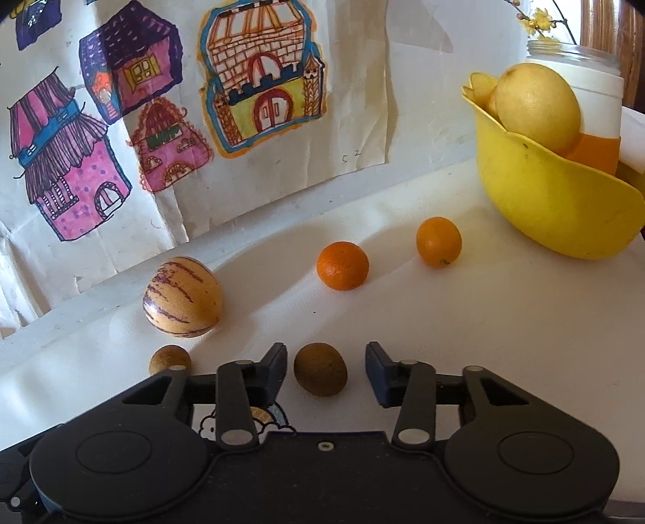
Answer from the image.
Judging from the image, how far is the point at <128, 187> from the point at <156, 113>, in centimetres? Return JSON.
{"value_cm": 5.1}
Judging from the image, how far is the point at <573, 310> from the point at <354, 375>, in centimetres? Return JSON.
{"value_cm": 16.6}
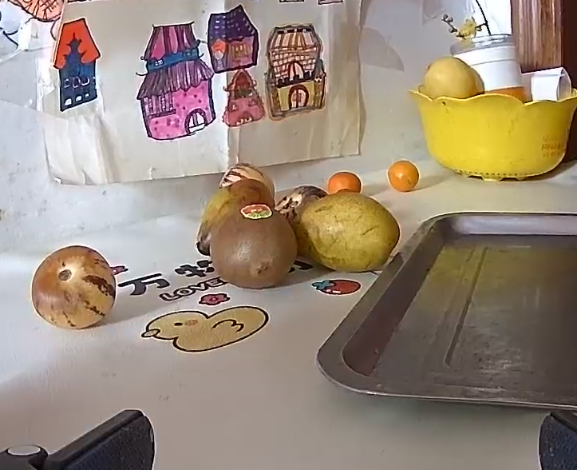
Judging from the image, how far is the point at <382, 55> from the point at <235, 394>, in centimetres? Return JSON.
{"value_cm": 55.7}
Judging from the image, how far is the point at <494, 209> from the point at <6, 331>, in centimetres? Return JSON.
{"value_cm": 43.4}
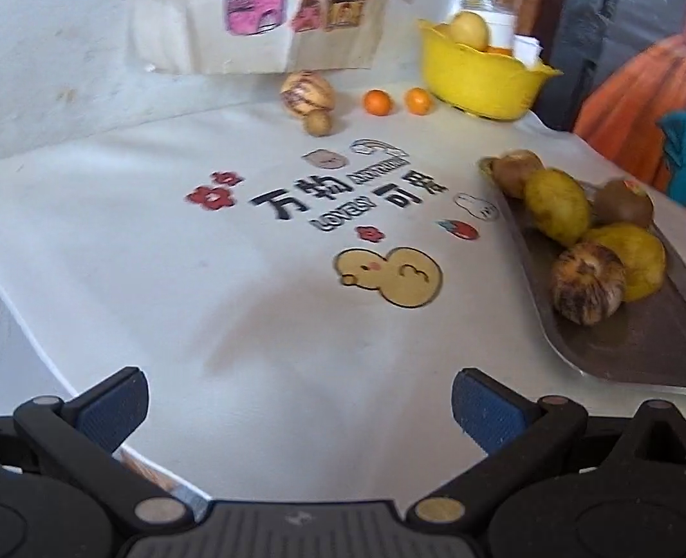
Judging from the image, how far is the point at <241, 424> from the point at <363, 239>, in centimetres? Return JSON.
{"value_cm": 16.1}
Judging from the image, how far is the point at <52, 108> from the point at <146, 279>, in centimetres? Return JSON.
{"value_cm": 18.9}
